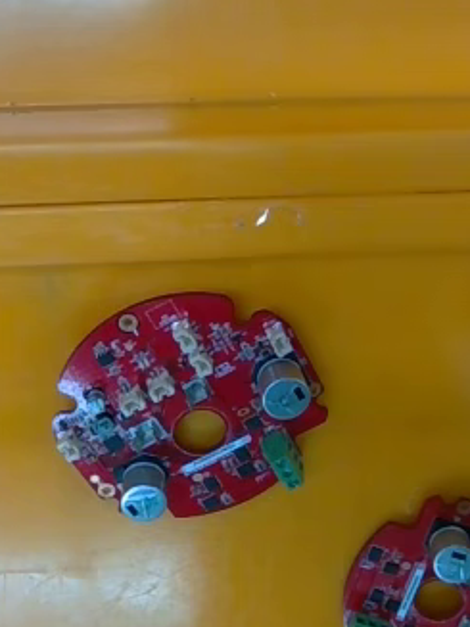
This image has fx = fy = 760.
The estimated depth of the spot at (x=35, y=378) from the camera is 27 cm.
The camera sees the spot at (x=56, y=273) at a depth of 25 cm.
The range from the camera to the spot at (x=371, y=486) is 29 cm.
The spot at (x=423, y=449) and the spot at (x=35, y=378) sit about 14 cm from each other.
